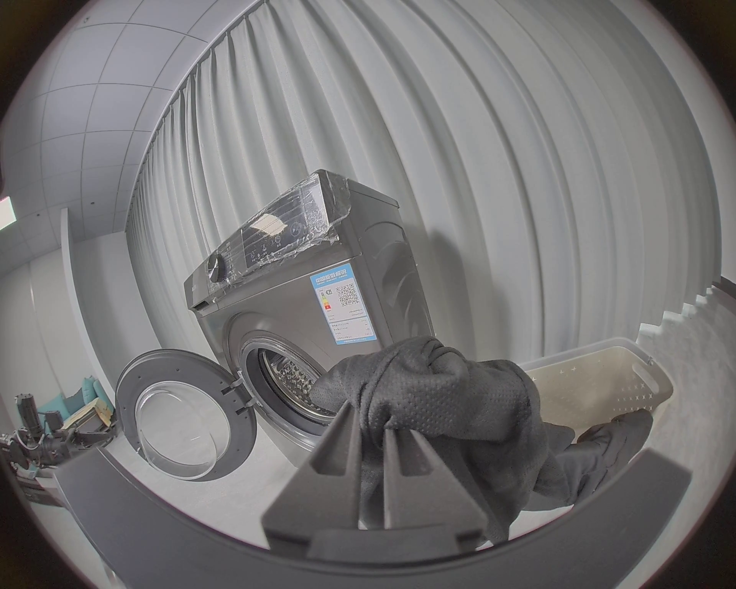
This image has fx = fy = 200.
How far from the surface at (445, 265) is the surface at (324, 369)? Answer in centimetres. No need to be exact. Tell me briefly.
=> The distance of the surface at (324, 369) from the surface at (445, 265) is about 62 centimetres.
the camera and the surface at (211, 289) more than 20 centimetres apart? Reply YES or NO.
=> YES.
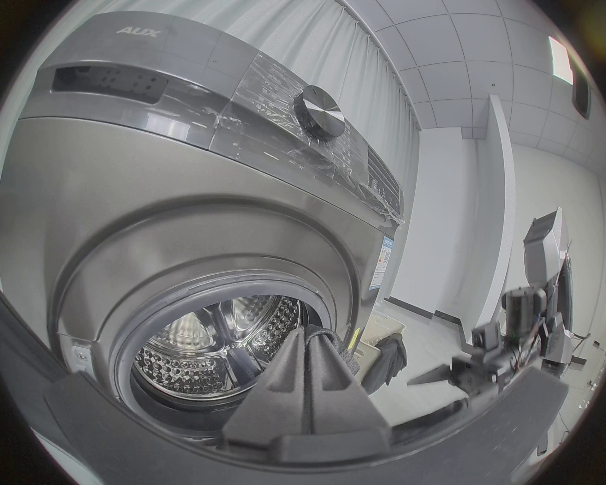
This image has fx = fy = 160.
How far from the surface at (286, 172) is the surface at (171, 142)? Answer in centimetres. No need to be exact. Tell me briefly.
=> The distance of the surface at (171, 142) from the surface at (286, 172) is about 10 centimetres.
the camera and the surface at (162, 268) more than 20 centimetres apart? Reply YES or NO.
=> NO.
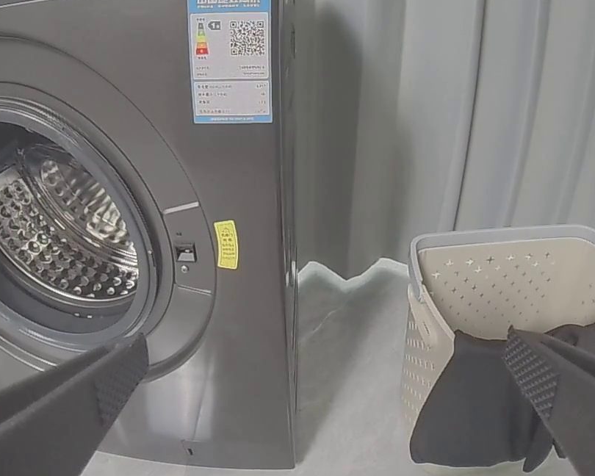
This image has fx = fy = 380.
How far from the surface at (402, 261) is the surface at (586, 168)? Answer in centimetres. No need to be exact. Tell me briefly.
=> The distance of the surface at (586, 168) from the surface at (402, 261) is about 65 centimetres.
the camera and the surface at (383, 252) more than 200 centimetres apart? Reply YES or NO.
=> NO.
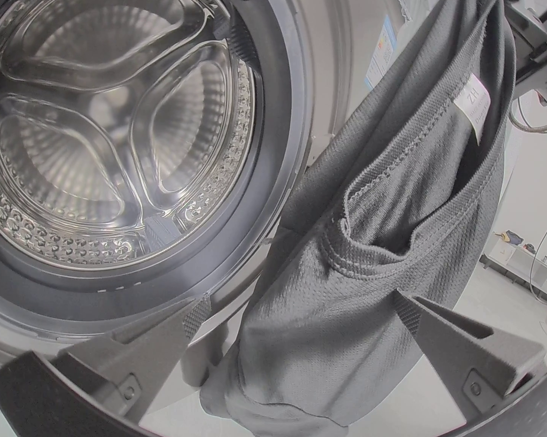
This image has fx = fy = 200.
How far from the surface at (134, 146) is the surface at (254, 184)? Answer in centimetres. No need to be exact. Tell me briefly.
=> The distance of the surface at (254, 184) from the surface at (134, 146) is about 28 centimetres.
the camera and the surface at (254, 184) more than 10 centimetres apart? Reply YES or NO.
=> YES.
